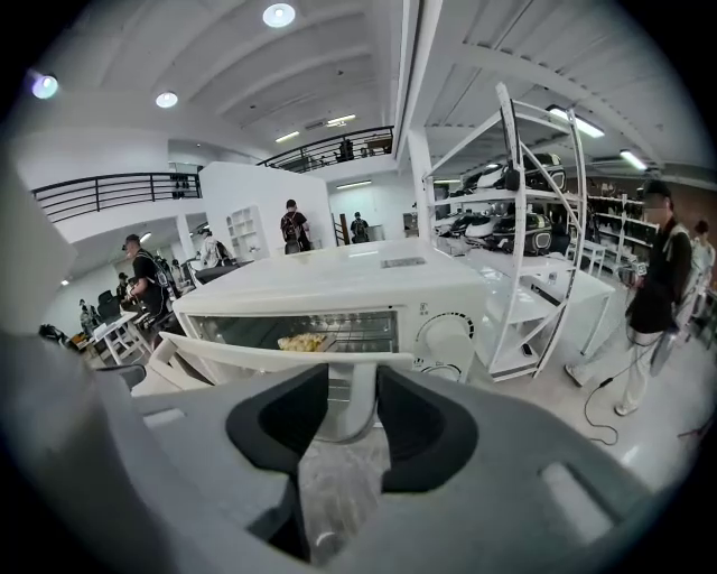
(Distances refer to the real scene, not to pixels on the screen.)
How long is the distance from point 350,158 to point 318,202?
7.127 feet

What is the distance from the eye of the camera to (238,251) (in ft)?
13.349

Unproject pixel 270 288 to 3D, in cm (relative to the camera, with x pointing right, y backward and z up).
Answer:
(-9.2, -17.3, -0.6)

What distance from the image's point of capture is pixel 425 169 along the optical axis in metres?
2.163

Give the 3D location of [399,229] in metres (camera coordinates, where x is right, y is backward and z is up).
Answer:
(1.339, -4.947, 1.650)

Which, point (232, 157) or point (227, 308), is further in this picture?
point (232, 157)

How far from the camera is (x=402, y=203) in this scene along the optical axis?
4.647 meters

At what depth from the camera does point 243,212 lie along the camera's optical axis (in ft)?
11.999

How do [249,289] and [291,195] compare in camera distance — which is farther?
[291,195]

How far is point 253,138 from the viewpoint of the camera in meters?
4.461

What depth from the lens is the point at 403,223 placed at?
4.854 metres

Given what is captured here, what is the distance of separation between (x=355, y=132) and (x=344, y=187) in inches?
65.51

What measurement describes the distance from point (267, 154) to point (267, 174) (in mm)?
3439

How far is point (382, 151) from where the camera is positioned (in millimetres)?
4099

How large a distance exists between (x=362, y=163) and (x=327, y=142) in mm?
1387

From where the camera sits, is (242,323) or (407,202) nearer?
(242,323)

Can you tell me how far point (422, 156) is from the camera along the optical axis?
2.094 metres
